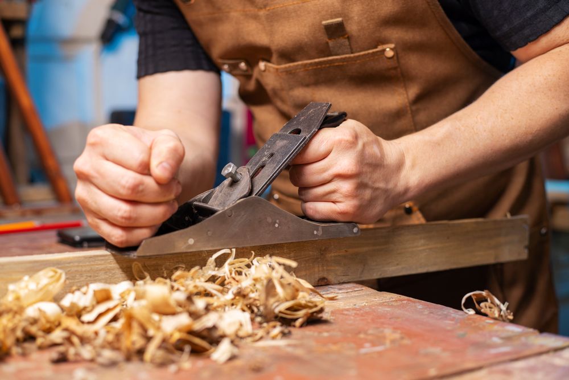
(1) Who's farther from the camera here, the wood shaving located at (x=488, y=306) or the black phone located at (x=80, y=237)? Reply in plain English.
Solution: In terms of distance to the camera, between the wood shaving located at (x=488, y=306) and the black phone located at (x=80, y=237) the larger belongs to the black phone.
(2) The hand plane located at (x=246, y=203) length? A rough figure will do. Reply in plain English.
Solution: The longest visible dimension of the hand plane located at (x=246, y=203) is 27 cm.
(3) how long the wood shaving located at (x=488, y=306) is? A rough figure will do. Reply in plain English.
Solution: Tip to tip, the wood shaving located at (x=488, y=306) measures about 5 cm.
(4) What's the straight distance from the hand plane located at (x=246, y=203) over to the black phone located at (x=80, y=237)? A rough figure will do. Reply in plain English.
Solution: The segment joining the hand plane located at (x=246, y=203) and the black phone located at (x=80, y=237) has a length of 30 cm.
